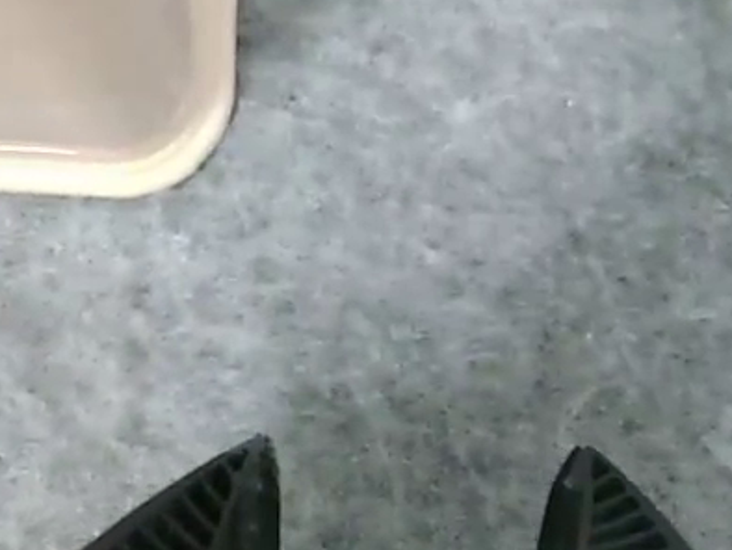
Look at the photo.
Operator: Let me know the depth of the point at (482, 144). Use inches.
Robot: 5.6 inches.
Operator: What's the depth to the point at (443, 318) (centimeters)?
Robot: 13.8 centimeters.
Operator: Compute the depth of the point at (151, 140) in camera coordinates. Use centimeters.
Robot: 13.8 centimeters.
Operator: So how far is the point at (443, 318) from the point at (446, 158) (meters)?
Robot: 0.027 meters.
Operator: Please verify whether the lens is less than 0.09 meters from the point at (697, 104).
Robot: No.
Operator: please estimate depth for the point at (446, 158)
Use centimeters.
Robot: 14.2 centimeters.
